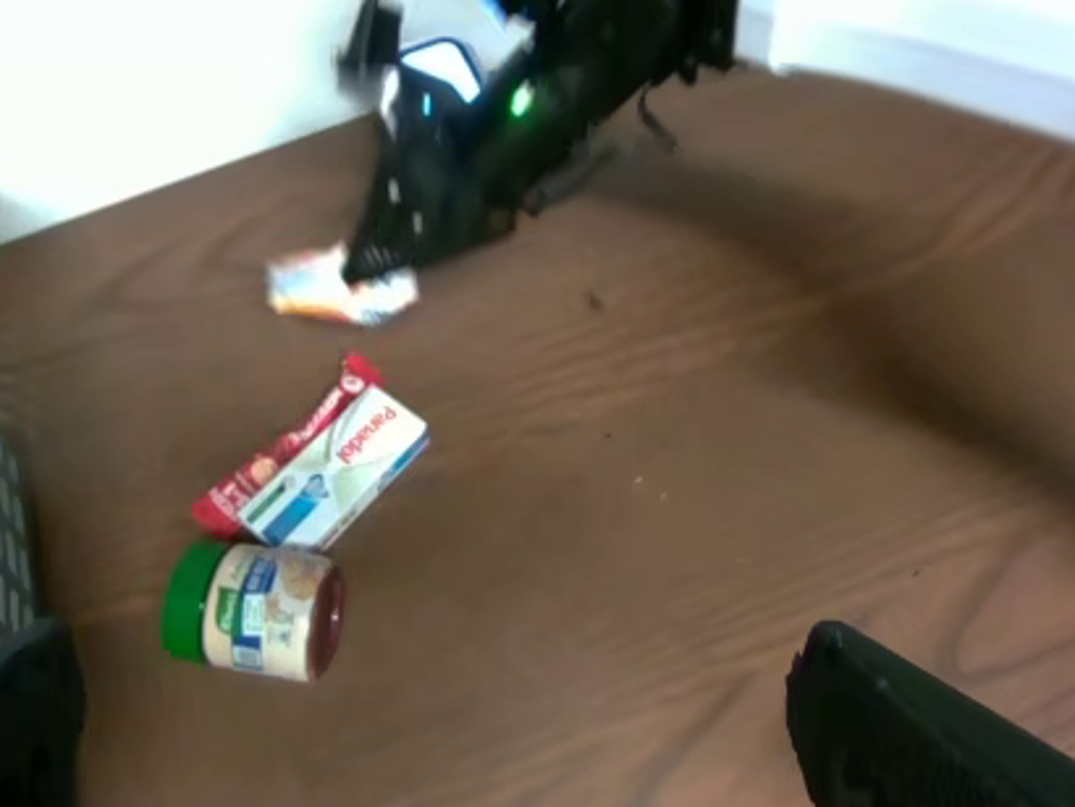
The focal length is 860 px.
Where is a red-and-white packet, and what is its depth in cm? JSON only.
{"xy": [216, 509], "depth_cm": 53.9}
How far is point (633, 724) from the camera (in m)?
0.462
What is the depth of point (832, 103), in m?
0.707
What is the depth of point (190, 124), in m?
0.687
